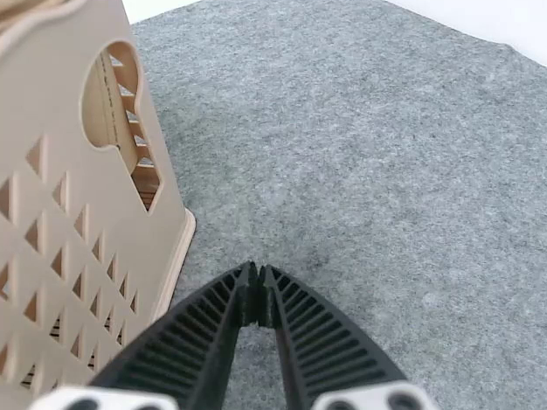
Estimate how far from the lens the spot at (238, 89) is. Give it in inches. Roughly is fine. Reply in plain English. The spot at (238, 89) is at a depth of 14 inches.
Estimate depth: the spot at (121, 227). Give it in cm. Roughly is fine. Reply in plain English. The camera sees the spot at (121, 227) at a depth of 17 centimeters.
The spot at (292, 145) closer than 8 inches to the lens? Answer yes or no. No.
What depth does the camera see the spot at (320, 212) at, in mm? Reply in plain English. Seen from the camera, the spot at (320, 212) lies at a depth of 260 millimeters.
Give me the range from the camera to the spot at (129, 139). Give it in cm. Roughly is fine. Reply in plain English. The spot at (129, 139) is at a depth of 18 centimeters.
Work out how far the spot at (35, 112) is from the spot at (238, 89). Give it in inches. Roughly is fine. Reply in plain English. A straight line from the spot at (35, 112) to the spot at (238, 89) would be 10 inches long.
